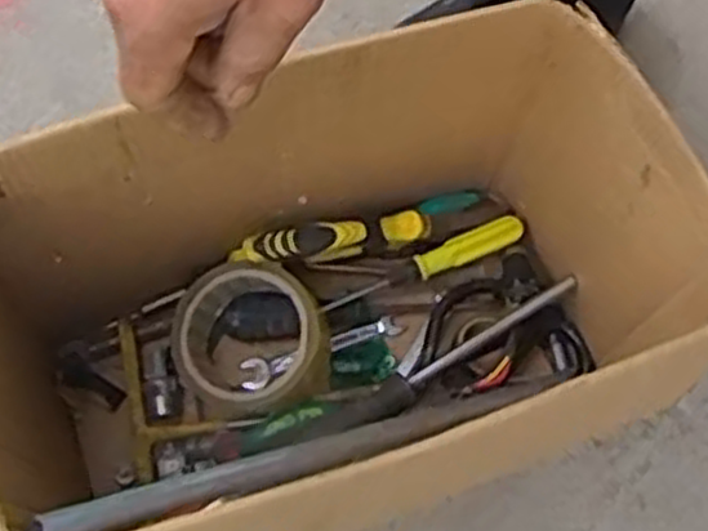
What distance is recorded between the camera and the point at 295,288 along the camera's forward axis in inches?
24.90

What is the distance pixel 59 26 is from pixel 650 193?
0.488 meters

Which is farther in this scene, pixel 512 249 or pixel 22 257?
pixel 512 249

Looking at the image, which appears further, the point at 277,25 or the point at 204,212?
the point at 204,212

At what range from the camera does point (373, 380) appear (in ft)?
2.168

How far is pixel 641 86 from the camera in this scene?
48.6cm

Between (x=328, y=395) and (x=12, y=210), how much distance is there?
0.805 ft

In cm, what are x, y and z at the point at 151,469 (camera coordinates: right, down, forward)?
(-13.1, 13.2, 63.1)

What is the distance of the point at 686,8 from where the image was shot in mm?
799

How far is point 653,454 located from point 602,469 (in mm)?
37

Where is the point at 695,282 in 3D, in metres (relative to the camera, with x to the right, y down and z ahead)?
(0.175, 0.009, 0.495)

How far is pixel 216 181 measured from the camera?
1.871ft

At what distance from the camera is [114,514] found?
43.6cm

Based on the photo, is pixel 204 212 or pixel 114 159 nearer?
pixel 114 159

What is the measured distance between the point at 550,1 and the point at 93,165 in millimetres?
254

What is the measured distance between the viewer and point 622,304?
60.0cm

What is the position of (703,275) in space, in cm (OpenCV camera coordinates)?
(17.6, 0.5, 48.8)

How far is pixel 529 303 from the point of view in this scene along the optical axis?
640 millimetres

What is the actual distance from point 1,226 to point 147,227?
0.093 m

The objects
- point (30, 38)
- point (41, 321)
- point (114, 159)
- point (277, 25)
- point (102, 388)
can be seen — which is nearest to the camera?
point (277, 25)

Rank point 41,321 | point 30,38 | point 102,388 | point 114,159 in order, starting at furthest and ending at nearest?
point 30,38, point 102,388, point 41,321, point 114,159

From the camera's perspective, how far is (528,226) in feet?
2.242

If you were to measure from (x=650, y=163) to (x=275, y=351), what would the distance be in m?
0.288
